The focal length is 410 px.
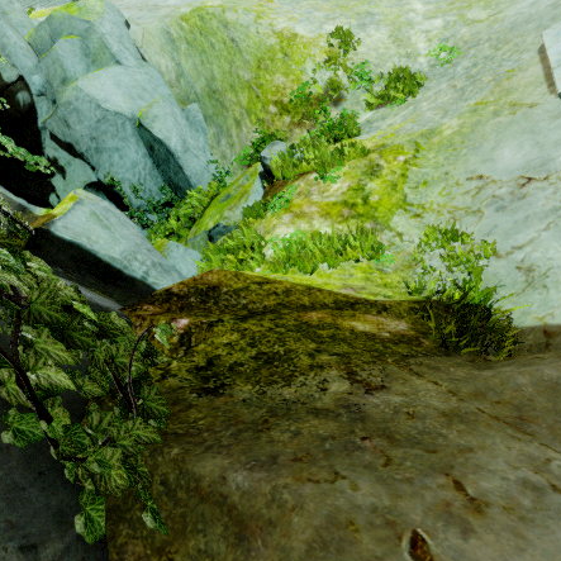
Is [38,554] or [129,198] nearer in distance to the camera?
[38,554]

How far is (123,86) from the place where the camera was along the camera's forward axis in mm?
11044

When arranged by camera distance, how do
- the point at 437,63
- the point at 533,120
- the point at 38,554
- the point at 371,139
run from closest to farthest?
the point at 38,554 → the point at 533,120 → the point at 371,139 → the point at 437,63

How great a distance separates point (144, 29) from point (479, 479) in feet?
44.8

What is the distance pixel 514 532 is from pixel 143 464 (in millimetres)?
1450

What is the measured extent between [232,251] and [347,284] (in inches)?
101

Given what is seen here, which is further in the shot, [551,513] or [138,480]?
[551,513]

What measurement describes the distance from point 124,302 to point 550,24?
871 centimetres

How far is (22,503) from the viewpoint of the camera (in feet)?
4.08

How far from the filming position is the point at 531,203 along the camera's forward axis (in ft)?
16.0

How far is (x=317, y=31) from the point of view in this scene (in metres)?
10.9

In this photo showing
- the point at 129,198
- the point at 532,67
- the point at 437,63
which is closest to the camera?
the point at 532,67

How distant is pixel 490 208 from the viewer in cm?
529

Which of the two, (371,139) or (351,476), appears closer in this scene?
(351,476)

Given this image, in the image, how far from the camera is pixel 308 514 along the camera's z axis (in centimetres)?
142

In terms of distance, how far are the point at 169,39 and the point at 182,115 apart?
2.20 meters

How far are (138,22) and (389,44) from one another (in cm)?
746

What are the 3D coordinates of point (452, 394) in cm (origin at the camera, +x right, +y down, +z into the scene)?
(103, 68, 247)

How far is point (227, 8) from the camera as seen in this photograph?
1121cm

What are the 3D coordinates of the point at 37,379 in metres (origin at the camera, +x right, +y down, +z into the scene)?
(-0.81, 0.33, 1.34)

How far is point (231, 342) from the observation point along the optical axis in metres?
2.55

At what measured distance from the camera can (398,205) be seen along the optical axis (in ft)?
20.4

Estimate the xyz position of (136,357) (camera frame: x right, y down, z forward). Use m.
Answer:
(-0.70, 0.37, 1.96)
